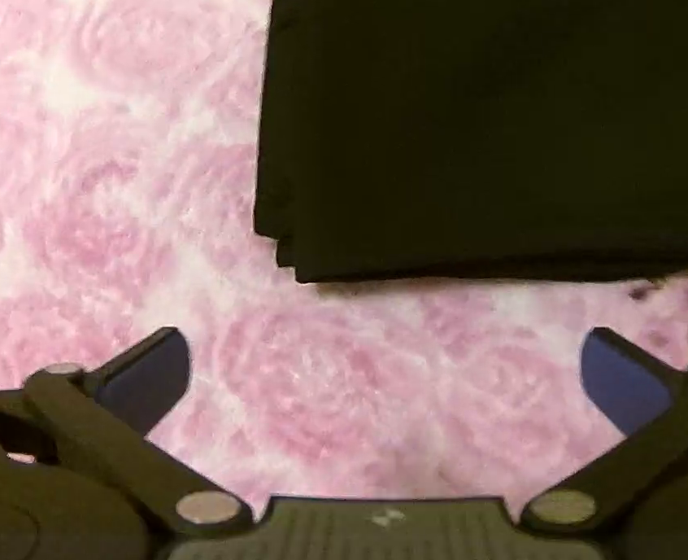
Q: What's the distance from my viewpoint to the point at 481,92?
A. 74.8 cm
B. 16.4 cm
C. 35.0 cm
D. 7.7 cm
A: C. 35.0 cm
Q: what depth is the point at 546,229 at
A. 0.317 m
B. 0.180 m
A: A. 0.317 m
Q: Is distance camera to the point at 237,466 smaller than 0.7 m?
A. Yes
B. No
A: A. Yes
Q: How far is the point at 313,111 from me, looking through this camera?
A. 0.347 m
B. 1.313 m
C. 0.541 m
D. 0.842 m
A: A. 0.347 m
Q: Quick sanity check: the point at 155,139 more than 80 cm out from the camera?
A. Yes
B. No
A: B. No
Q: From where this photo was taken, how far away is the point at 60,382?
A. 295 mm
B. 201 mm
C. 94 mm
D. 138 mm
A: C. 94 mm
